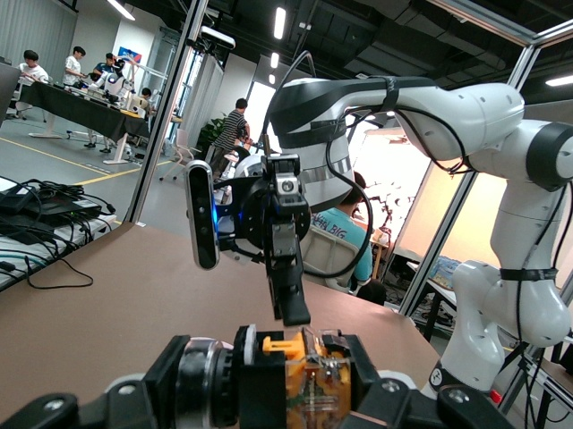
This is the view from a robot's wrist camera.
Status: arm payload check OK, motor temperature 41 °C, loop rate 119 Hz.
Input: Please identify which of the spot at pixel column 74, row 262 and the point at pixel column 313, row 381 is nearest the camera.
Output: point at pixel column 313, row 381
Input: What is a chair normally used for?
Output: A chair is normally used for sitting on.
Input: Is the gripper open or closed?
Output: I can't tell, because no clear pair of fingers is visible on the black and orange mechanism at the bottom edge.
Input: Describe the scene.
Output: A white robot arm with a black tool and many cables reaches over a brown tabletop in a lab or workshop. Several people are in the background, some around a long dark table and one seated behind the arm. Black cables are piled on the left, and metal frame posts stand around the work area.
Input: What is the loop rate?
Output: 119 Hz
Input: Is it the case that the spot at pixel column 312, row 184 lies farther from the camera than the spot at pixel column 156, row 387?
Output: yes
